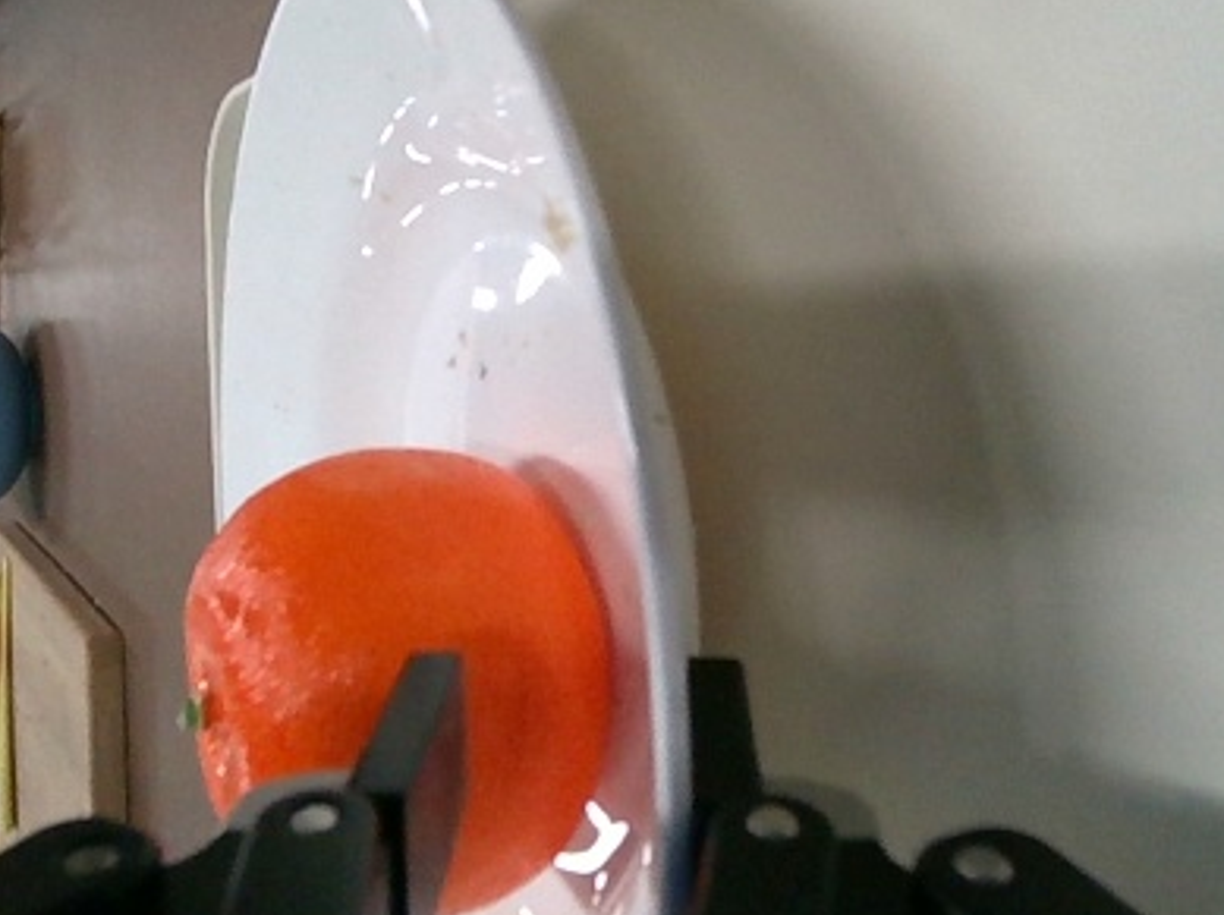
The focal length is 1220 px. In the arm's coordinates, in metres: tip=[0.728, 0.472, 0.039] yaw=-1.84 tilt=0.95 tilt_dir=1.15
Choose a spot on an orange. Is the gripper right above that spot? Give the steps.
Orange: pixel (372, 558)
Going straight down, the gripper lands at: (776, 678)
Gap right in the image ≈ -0.032 m
Gap up in the image ≈ 0.020 m
Image right, in the arm's axes = (cos(yaw), sin(yaw)) = (cos(-1.84), sin(-1.84)) = (-0.266, -0.964)
Image up, in the arm's axes = (-sin(yaw), cos(yaw)) = (0.964, -0.266)
Move = gap right · image right + gap up · image up = -0.032 · (-0.266, -0.964) + 0.020 · (0.964, -0.266) = (0.028, 0.026) m
Goal = tip + move = (0.728, 0.472) + (0.028, 0.026) = (0.756, 0.498) m
Distance to move = √(0.028² + 0.026²) = 0.038 m
Lined up (within 0.02 m)? 0.038 ≥ 0.02, so no
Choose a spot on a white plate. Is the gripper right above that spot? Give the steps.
White plate: pixel (420, 281)
Going straight down, the gripper lands at: (776, 678)
Gap right in the image ≈ -0.103 m
Gap up in the image ≈ 0.063 m
Image right, in the arm's axes = (cos(yaw), sin(yaw)) = (cos(-1.84), sin(-1.84)) = (-0.266, -0.964)
Image up, in the arm's axes = (-sin(yaw), cos(yaw)) = (0.964, -0.266)
Move = gap right · image right + gap up · image up = -0.103 · (-0.266, -0.964) + 0.063 · (0.964, -0.266) = (0.088, 0.083) m
Goal = tip + move = (0.728, 0.472) + (0.088, 0.083) = (0.816, 0.555) m
Distance to move = √(0.088² + 0.083²) = 0.121 m
Lined up (within 0.02 m)? 0.121 ≥ 0.02, so no
